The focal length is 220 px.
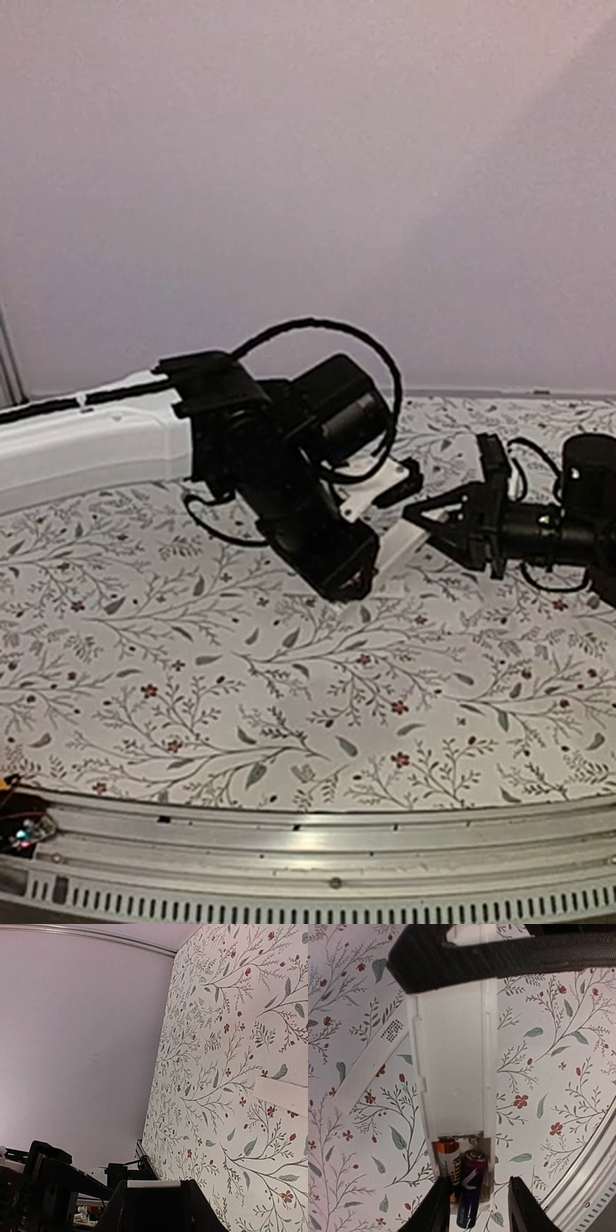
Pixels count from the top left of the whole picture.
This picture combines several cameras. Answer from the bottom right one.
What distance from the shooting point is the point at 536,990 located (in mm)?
244

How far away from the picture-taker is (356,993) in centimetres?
23.1

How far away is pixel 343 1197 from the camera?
245mm

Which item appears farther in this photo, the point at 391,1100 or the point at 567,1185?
the point at 567,1185

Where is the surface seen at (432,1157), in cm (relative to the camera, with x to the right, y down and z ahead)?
(-1.3, 3.4, 9.0)

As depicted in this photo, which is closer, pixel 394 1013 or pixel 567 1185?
pixel 394 1013

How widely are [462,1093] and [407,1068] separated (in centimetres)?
17.6

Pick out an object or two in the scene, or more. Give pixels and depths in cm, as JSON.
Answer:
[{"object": "flat white cover", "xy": [372, 1068], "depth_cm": 23.7}, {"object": "batteries", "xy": [472, 1180], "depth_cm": 9.3}, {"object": "remote", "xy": [456, 1052], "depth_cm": 7.1}]

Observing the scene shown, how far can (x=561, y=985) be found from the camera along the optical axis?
24.6 centimetres

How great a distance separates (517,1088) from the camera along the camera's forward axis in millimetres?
249

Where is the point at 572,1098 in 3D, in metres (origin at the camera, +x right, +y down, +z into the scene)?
(0.141, 0.026, 0.255)

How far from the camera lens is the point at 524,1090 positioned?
0.25m

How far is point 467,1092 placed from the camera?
0.251ft

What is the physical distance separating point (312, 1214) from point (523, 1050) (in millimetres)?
395

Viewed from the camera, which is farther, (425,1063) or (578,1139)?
(578,1139)

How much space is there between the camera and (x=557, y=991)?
24.6cm

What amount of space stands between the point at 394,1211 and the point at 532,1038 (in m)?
0.29

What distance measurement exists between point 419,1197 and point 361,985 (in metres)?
0.27
